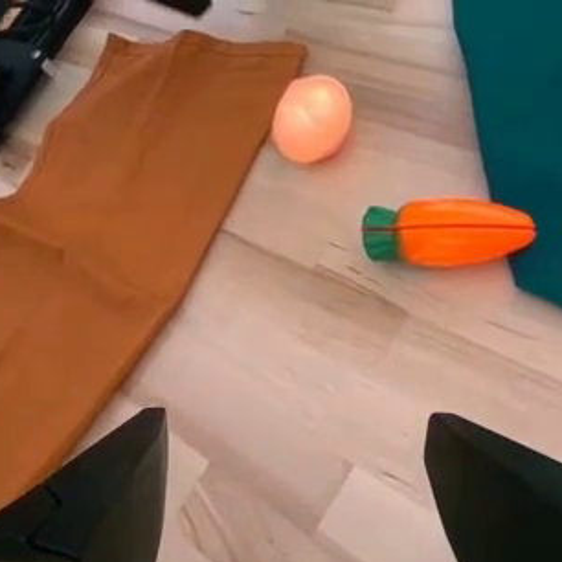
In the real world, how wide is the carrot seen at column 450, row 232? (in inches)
roughly 1.5 in
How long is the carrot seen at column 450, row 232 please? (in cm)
roughly 9.1 cm
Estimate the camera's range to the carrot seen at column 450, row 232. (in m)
roughly 0.320 m
